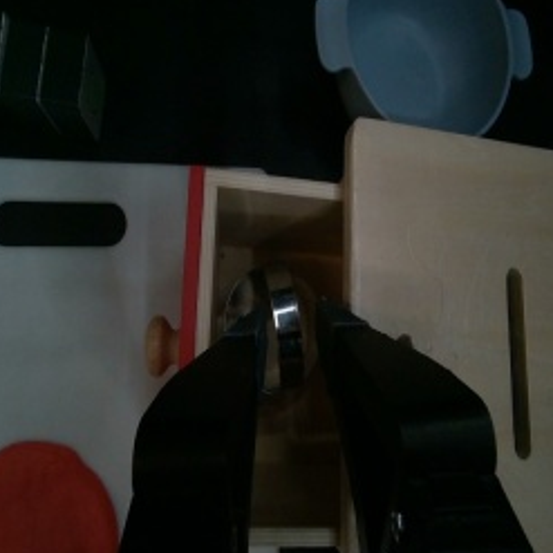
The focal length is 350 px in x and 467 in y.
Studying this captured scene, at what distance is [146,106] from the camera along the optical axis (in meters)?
0.24

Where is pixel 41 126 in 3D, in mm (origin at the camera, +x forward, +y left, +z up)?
(219, 149, 71)

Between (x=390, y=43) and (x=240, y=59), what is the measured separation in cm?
11.7

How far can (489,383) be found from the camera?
0.14m

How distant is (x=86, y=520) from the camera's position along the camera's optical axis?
0.658 ft

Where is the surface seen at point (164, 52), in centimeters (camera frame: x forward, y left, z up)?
(24.7, 8.0, 11.9)

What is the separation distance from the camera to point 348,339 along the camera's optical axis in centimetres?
10.6

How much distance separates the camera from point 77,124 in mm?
214

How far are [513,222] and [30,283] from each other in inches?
10.41

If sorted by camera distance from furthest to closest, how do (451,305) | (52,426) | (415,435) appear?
(52,426)
(451,305)
(415,435)

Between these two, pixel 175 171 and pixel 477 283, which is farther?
pixel 175 171

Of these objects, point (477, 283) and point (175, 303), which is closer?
point (477, 283)

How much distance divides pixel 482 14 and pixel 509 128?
0.08 metres

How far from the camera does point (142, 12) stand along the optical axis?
0.25m

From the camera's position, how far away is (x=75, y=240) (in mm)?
222

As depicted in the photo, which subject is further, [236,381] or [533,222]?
[533,222]

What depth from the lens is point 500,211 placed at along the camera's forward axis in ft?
0.49

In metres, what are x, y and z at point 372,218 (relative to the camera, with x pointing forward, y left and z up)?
(0.139, -0.038, 0.017)

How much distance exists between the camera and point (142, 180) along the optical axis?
0.767ft

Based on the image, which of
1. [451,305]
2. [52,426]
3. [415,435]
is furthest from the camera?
[52,426]

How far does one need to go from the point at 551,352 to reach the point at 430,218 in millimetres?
66

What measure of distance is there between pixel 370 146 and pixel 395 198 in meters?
0.02

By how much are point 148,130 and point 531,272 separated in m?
0.23
